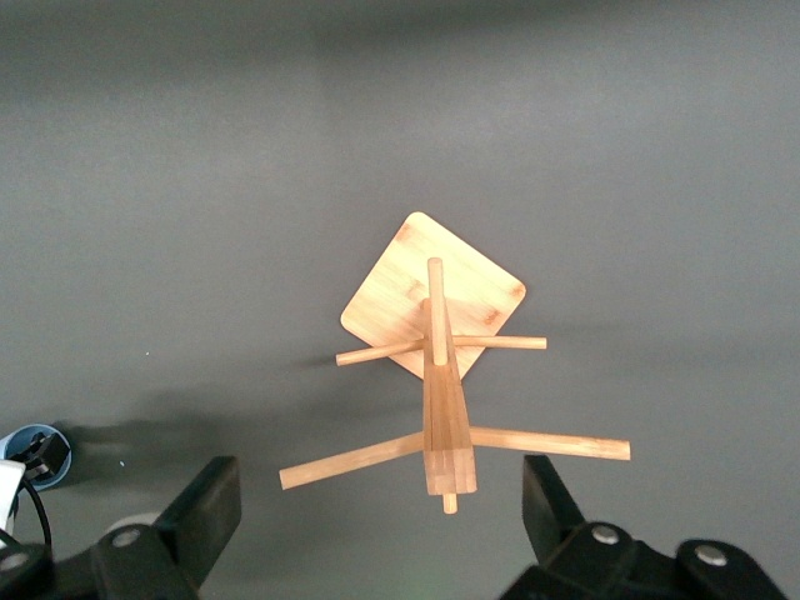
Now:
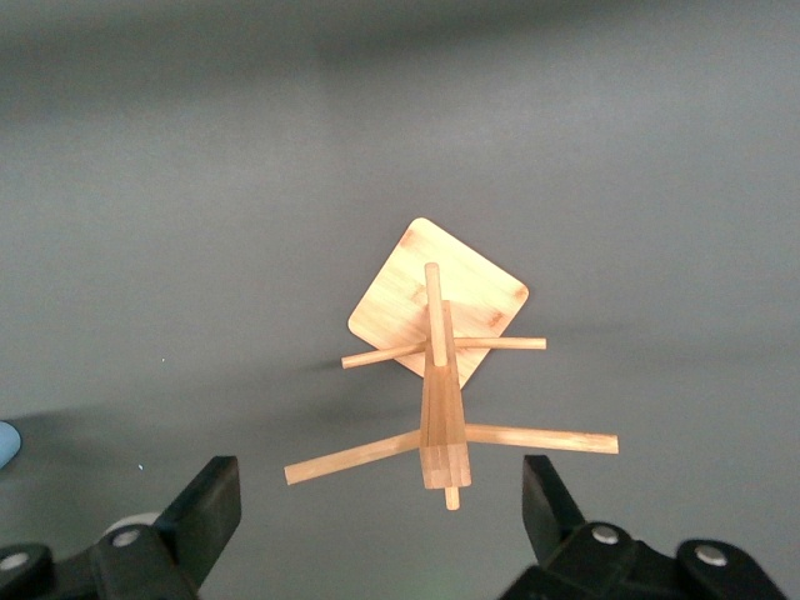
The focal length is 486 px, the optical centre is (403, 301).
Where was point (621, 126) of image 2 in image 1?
[624, 123]
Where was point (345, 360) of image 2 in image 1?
[339, 357]
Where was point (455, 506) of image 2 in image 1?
[453, 510]
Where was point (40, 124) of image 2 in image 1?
[19, 104]
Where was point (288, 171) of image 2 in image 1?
[281, 161]
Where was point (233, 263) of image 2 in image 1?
[222, 254]
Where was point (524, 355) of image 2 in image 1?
[521, 354]
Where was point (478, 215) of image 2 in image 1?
[476, 210]
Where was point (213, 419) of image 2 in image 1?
[199, 415]
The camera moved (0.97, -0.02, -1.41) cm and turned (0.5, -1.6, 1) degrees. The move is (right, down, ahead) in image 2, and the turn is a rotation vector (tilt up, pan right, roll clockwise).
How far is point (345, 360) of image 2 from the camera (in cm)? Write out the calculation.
Same point in image 1: (339, 357)
Lens distortion: small
With the camera's turn undone = (339, 357) rotated by (-0.5, 1.6, -1) degrees = (354, 362)
Shift in x = 354 − 345 = 9 px, too small to triangulate
Depth ≈ 43.2 cm
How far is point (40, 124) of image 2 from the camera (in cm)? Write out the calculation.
Same point in image 1: (19, 104)
Lens distortion: small
With the camera's turn undone = (19, 104) rotated by (-0.5, 1.6, -1) degrees = (39, 119)
Shift in y = 119 − 124 = -5 px, too small to triangulate
Depth ≈ 56.3 cm
